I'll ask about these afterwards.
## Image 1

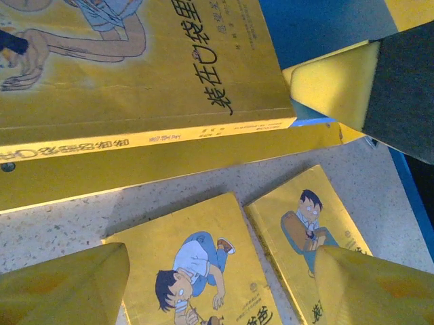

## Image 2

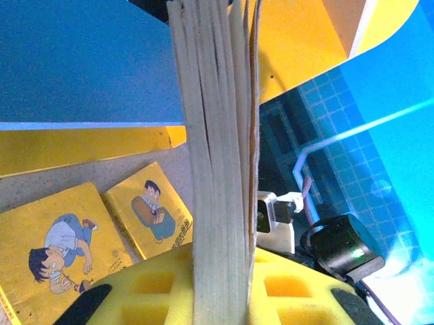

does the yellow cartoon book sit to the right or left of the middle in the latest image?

left

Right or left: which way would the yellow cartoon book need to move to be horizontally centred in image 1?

left

